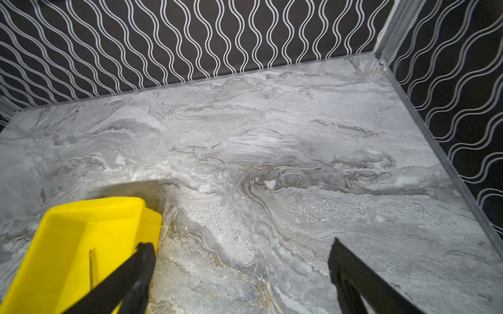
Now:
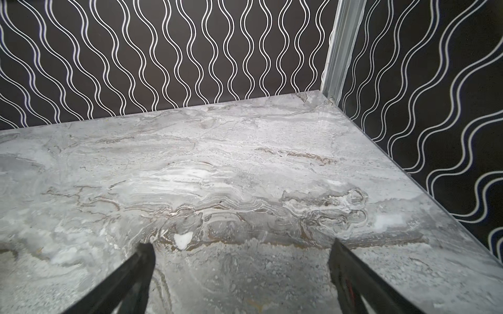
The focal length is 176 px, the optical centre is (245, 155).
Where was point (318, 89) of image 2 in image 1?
[372, 49]
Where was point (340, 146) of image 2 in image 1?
[383, 120]
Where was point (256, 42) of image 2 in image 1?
[316, 6]
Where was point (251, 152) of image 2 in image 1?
[309, 124]
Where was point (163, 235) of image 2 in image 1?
[257, 181]
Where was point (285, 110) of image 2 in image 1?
[336, 78]
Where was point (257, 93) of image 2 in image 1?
[309, 55]
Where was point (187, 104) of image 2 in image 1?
[243, 69]
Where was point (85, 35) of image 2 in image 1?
[163, 13]
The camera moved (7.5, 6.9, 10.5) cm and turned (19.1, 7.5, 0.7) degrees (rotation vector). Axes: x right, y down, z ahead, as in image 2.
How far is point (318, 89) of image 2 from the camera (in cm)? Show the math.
Match in image 1: (372, 49)
Lens distortion: small, but non-square pixels can throw off triangulation
Depth by eye ≈ 46.5 cm
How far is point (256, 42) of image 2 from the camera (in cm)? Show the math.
Match in image 1: (316, 6)
Lens distortion: small, but non-square pixels can throw off triangulation
Depth by eye ≈ 39.6 cm
